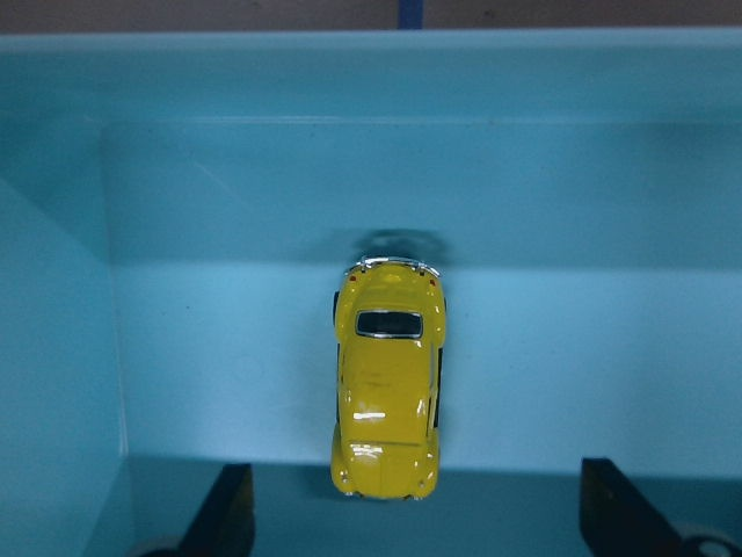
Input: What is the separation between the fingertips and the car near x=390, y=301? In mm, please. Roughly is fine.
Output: Approx. 70 millimeters
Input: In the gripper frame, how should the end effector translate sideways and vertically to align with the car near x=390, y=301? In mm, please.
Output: 6 millimeters to the left, then 45 millimeters up
